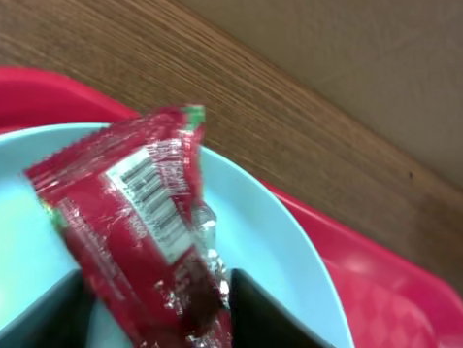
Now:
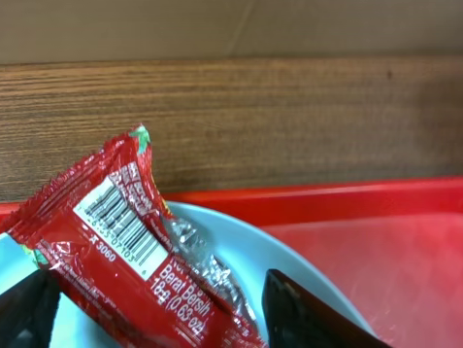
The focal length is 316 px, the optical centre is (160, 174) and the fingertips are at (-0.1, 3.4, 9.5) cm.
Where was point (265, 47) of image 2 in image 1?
[344, 99]
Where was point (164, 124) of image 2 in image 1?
[246, 113]
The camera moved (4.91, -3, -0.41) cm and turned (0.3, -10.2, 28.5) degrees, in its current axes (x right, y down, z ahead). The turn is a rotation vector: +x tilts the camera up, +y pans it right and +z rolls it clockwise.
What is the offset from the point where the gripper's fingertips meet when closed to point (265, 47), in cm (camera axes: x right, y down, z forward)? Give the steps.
Match in image 1: (344, 99)
Lens distortion: small
Without the rotation = (344, 99) rotated by (-0.3, 10.2, -28.5) degrees = (358, -10)
Parallax in x = 358 - 265 = 93 px
Pixels from centre = 358 - 160 = 198 px
Depth = (focal length * move right - pixels from centre * move ahead) / parallax = (316 * 4.91 - 198 * (-0.41)) / 93 = (1551.56 - (-81.18)) / 93 = 1632.74 / 93 = 17.6 cm
Right of the camera = (x - centre x) * depth / focal length = (265 - 160) * 17.6 / 316 = 5.8 cm
Down from the camera = (y - centre y) * depth / focal length = (47 - 174) * 17.6 / 316 = -7.1 cm
Offset = (right, down, depth) - fingertips = (5.8, -7.1, 17.6) - (-0.1, 3.4, 9.5) = (5.9, -10.5, 8.1) cm
Between the fingers? no
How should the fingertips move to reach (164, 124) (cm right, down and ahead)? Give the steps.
Match in image 1: (246, 113)
Lens distortion: small
Without the rotation = (246, 113) rotated by (-0.3, 10.2, -28.5) degrees = (265, 62)
Parallax in x = 265 - 164 = 101 px
Pixels from centre = 265 - 160 = 105 px
Depth = (focal length * move right - pixels from centre * move ahead) / parallax = (316 * 4.91 - 105 * (-0.41)) / 101 = (1551.56 - (-43.05)) / 101 = 1594.61 / 101 = 15.8 cm
Right of the camera = (x - centre x) * depth / focal length = (164 - 160) * 15.8 / 316 = 0.2 cm
Down from the camera = (y - centre y) * depth / focal length = (124 - 174) * 15.8 / 316 = -2.5 cm
Offset = (right, down, depth) - fingertips = (0.2, -2.5, 15.8) - (-0.1, 3.4, 9.5) = (0.3, -5.9, 6.3) cm
Between the fingers? no
